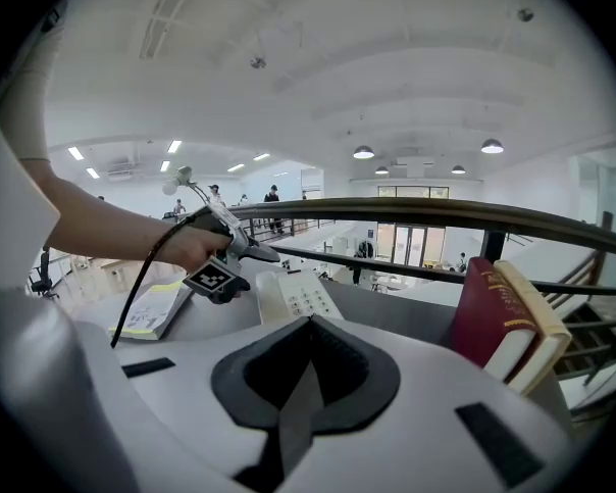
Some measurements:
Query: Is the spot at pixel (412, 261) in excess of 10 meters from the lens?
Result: No.
